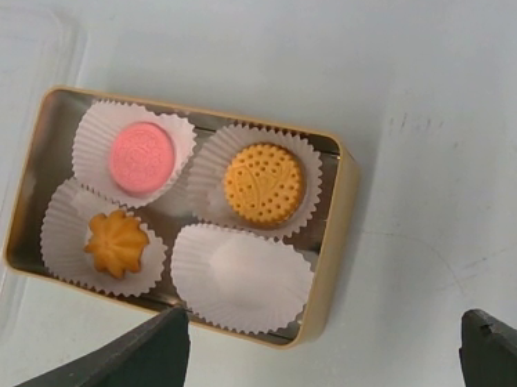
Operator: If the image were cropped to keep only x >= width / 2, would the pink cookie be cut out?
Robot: Yes.
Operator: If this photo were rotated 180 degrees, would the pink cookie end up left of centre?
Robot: No.
